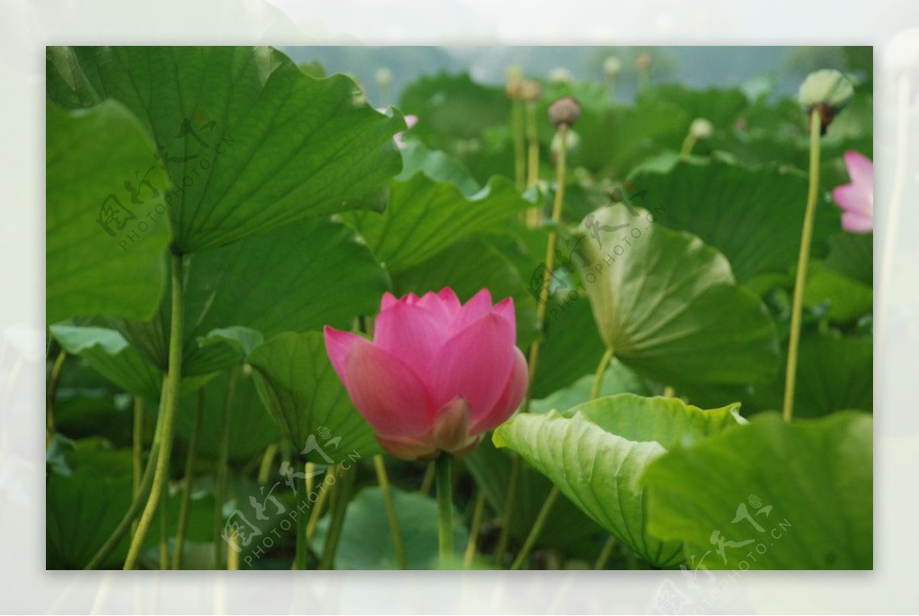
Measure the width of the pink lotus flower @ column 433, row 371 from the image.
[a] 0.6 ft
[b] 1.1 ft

[a] 0.6 ft

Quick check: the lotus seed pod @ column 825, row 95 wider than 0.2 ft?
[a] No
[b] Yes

[b] Yes

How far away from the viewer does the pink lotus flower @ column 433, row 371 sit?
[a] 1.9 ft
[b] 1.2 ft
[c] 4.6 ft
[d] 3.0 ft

[c] 4.6 ft

